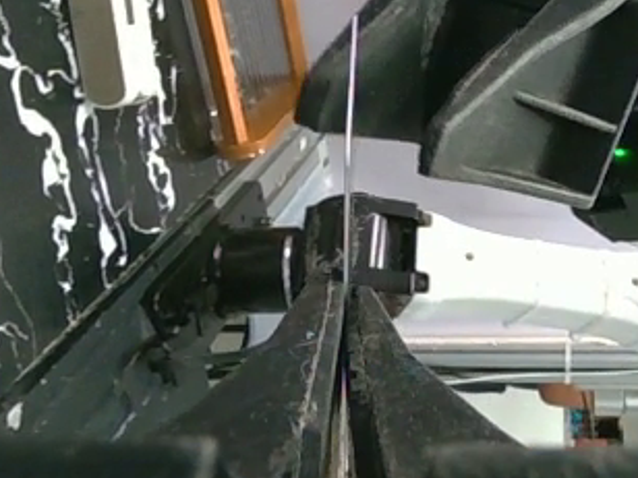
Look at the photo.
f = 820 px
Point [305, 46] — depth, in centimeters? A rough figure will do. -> roughly 76 centimeters
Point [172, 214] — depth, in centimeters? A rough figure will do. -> roughly 55 centimeters
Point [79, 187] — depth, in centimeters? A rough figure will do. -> roughly 44 centimeters
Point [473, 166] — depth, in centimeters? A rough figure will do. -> roughly 19 centimeters
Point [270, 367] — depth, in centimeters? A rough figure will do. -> roughly 10 centimeters
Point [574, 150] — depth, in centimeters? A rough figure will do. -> roughly 23 centimeters
